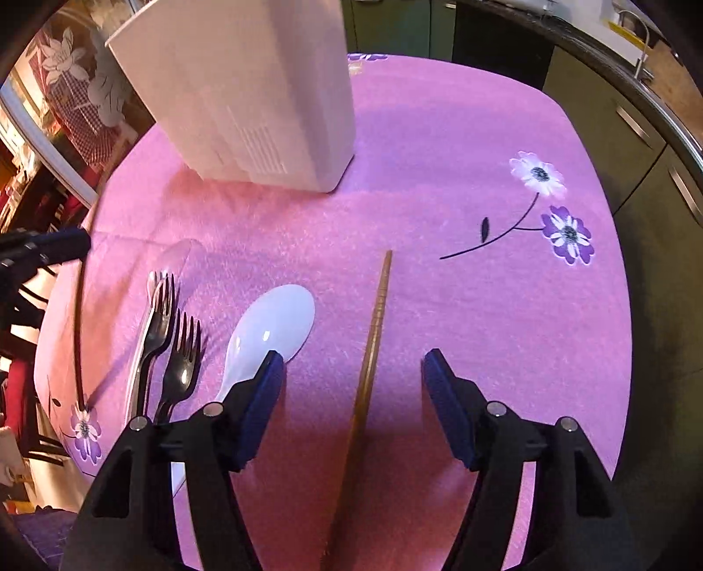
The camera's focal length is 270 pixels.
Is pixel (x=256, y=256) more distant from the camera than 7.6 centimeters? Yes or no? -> yes
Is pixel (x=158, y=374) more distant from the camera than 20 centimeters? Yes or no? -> no
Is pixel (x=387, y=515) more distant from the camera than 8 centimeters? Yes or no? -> yes
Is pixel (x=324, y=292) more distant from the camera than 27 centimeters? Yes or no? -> no
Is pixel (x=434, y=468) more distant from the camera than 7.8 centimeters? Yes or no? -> yes
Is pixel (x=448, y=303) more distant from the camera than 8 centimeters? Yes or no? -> yes
